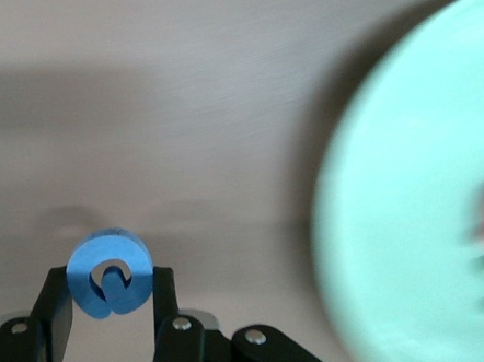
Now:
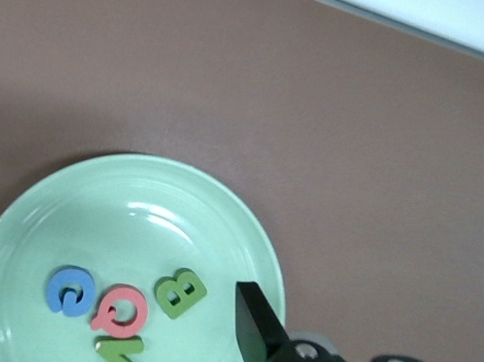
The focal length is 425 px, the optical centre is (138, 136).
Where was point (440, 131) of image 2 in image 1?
out of view
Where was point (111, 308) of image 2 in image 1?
out of view
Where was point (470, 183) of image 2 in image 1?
out of view
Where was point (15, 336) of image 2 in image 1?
[386, 285]
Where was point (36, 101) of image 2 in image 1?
out of view
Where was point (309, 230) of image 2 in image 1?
out of view
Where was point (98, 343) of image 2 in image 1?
out of view
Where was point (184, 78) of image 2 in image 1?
out of view
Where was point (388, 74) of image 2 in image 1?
out of view
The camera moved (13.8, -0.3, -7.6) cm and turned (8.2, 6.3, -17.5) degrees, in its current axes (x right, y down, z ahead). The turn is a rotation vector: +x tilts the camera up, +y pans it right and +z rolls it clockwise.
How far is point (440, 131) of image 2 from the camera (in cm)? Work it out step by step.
Same point in image 1: out of view, so can't triangulate
Depth by eye ≈ 30.5 cm
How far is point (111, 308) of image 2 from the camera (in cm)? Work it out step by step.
Same point in image 1: out of view, so can't triangulate
Depth by eye ≈ 27.0 cm
